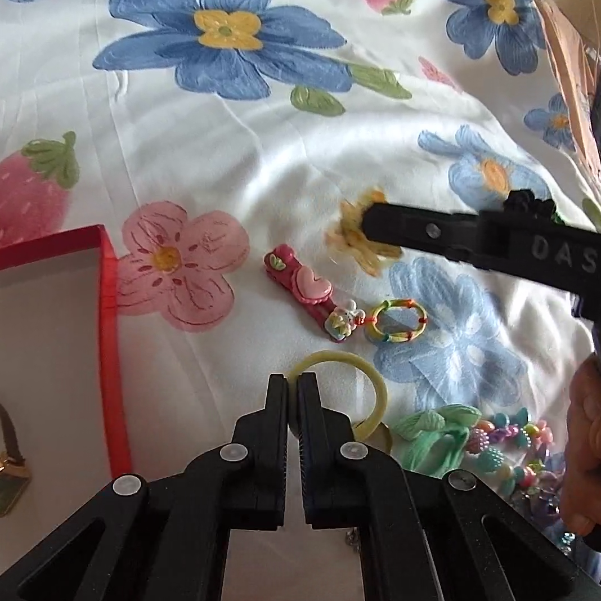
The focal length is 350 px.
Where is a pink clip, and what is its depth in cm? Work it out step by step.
Pixel: (312, 290)
Endpoints: (272, 251), (353, 330)
Size in pixels = √((353 - 272)² + (330 - 251)²) = 113 px
Physical size ≈ 5.5 cm
Distance = focal length × physical size / size in pixels = 350 × 5.5 / 113 = 17.0 cm
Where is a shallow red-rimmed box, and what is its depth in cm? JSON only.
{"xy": [5, 323], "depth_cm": 13.0}
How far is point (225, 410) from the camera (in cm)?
13.8
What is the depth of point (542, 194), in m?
0.287
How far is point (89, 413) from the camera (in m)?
0.120
